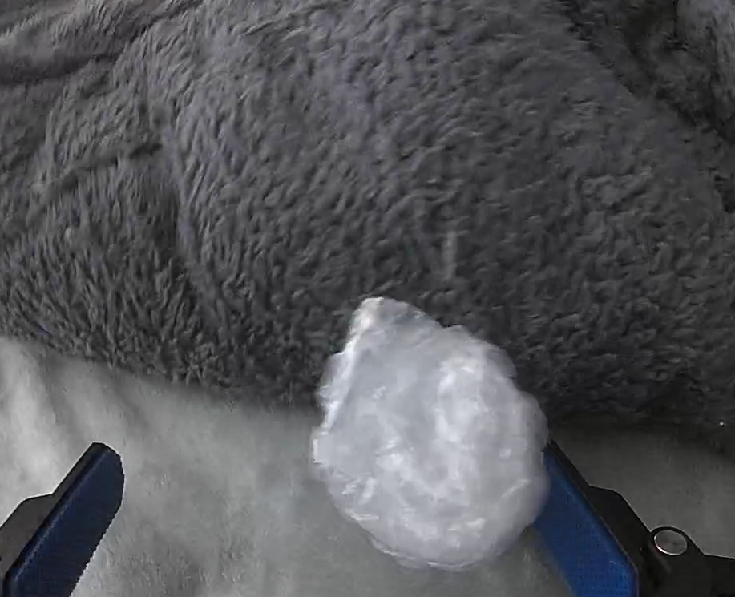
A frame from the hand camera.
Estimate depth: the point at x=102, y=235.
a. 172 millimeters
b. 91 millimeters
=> b
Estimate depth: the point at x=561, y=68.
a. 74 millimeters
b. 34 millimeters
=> a
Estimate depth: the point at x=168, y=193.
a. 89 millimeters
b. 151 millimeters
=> a
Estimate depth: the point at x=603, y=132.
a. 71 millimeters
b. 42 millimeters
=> a
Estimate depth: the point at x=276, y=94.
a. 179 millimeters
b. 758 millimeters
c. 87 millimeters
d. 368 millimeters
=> c
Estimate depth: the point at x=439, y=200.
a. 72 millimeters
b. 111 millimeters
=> a
